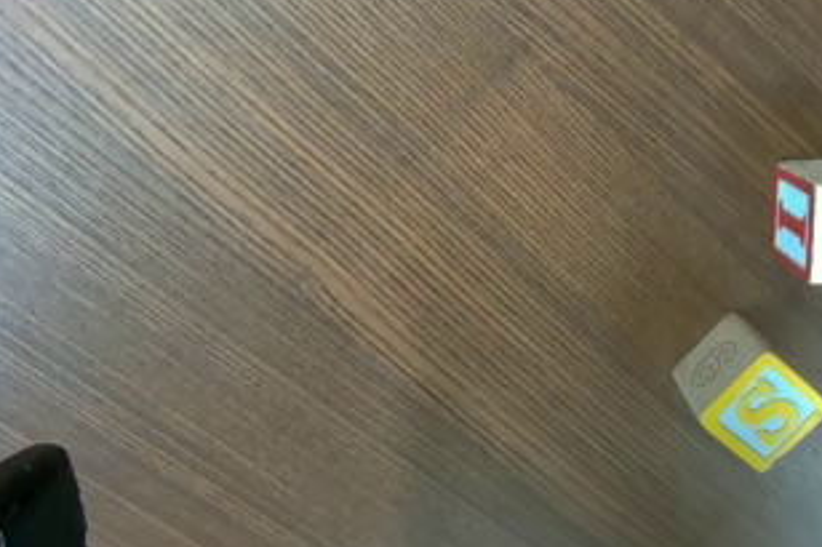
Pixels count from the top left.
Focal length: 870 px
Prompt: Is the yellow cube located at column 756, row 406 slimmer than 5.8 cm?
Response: Yep.

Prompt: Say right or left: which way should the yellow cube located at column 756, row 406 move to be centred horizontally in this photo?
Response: left

